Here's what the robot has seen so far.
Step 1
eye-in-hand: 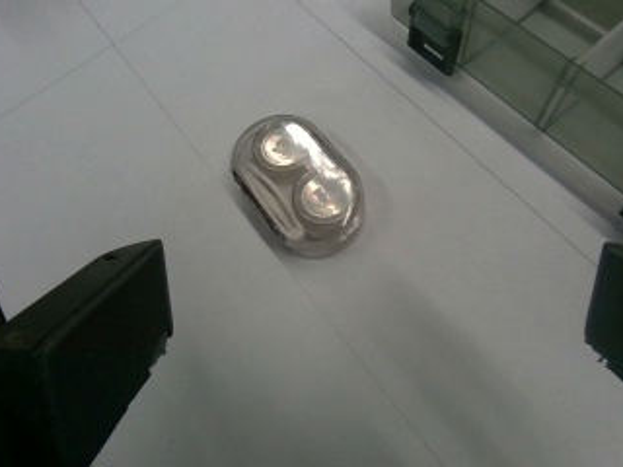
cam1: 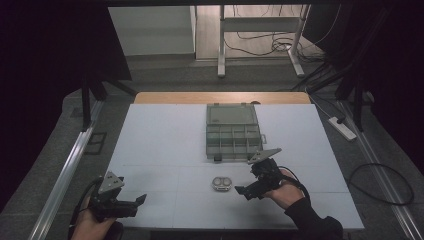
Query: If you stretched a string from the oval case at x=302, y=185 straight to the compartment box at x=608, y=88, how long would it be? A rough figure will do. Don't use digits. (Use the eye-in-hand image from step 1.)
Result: four inches
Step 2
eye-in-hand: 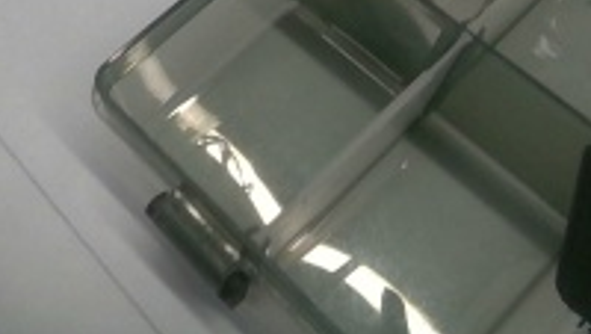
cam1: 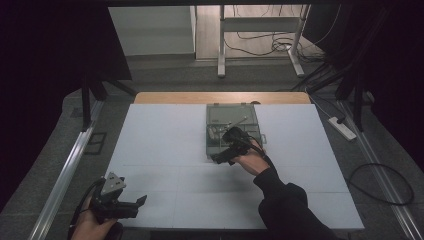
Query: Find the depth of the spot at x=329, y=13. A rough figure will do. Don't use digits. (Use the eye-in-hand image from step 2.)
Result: seven inches
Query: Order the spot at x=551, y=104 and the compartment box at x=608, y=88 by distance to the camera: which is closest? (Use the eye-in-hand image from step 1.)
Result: the compartment box at x=608, y=88
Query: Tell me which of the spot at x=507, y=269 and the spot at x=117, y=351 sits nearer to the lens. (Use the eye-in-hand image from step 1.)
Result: the spot at x=117, y=351
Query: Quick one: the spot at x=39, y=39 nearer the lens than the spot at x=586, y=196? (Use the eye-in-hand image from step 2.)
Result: no
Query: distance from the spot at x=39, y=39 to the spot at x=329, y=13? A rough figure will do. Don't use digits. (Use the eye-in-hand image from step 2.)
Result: three inches
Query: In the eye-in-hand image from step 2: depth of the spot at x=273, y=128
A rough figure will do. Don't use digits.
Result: seven inches
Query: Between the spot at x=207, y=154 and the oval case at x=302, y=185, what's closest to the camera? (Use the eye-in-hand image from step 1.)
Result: the oval case at x=302, y=185
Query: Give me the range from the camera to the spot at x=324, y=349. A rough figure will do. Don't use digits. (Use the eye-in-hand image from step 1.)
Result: six inches
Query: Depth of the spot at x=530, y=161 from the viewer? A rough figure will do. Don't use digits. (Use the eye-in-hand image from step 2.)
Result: six inches
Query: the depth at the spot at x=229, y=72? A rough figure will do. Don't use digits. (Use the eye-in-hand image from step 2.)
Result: seven inches
